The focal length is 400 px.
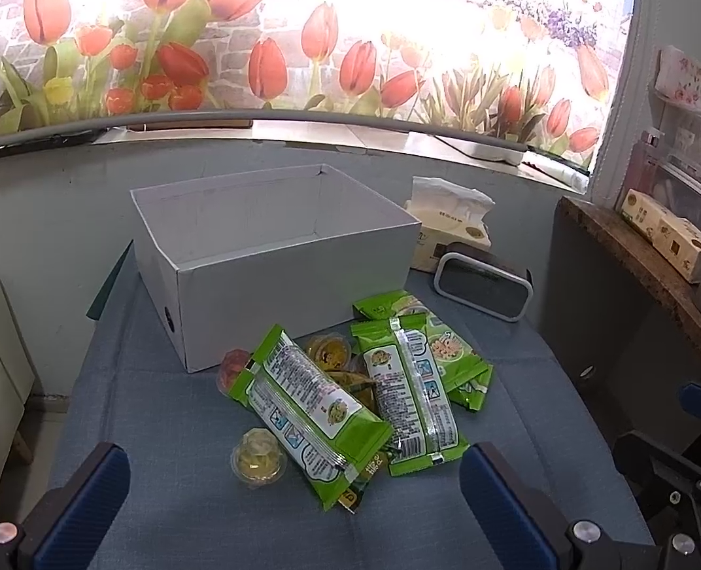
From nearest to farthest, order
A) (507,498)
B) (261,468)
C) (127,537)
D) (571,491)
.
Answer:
(507,498) → (127,537) → (261,468) → (571,491)

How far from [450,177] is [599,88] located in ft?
1.46

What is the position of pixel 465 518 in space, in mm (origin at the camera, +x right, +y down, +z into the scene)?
(104, 193, 290)

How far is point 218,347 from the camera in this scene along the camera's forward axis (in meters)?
0.37

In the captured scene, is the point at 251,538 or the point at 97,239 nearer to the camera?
the point at 251,538

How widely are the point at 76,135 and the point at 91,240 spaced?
212 mm

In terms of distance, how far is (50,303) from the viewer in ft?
2.26

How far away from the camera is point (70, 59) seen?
1.411 ft

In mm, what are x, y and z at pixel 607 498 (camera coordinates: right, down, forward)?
(284, 212, 319)

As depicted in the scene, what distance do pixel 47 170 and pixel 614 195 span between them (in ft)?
3.99

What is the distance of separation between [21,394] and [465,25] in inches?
48.44

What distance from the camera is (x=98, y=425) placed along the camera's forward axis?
11.44 inches

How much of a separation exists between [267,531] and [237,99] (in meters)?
0.58

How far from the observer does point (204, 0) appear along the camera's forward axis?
0.45 meters

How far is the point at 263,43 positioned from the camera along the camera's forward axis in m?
0.52

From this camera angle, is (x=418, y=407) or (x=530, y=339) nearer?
(x=418, y=407)

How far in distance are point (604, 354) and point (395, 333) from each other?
120.3 centimetres

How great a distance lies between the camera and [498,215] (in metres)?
0.81

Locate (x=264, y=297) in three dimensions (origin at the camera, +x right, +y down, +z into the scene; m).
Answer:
(-0.081, 0.011, 0.373)

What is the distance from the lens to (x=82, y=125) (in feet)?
1.59

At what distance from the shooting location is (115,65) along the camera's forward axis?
465mm

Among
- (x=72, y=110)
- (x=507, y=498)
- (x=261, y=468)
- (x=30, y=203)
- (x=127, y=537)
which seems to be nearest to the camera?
(x=507, y=498)

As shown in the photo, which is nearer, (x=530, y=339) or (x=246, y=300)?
(x=246, y=300)
